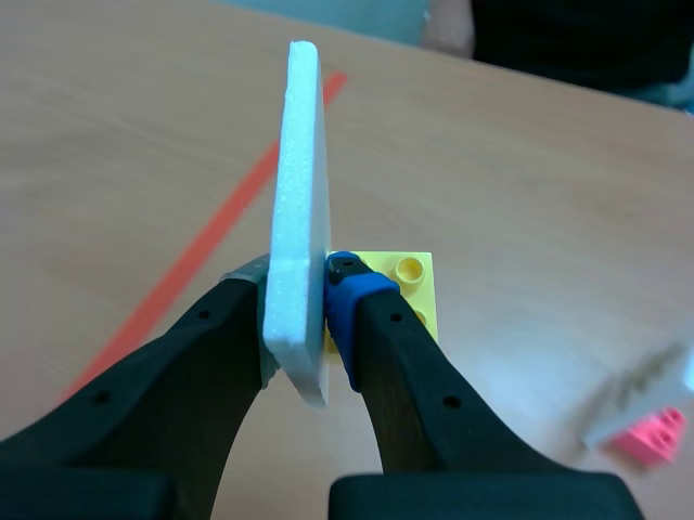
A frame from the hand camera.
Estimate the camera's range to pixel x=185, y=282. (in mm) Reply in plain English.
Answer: Around 313 mm.
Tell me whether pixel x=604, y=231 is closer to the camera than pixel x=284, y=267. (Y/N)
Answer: N
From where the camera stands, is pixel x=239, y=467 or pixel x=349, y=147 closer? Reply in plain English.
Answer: The closer one is pixel x=239, y=467.
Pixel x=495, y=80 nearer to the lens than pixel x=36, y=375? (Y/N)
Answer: N
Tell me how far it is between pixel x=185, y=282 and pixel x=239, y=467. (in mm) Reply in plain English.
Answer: approx 138 mm
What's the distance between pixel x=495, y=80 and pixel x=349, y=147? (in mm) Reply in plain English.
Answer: 214 mm or so.
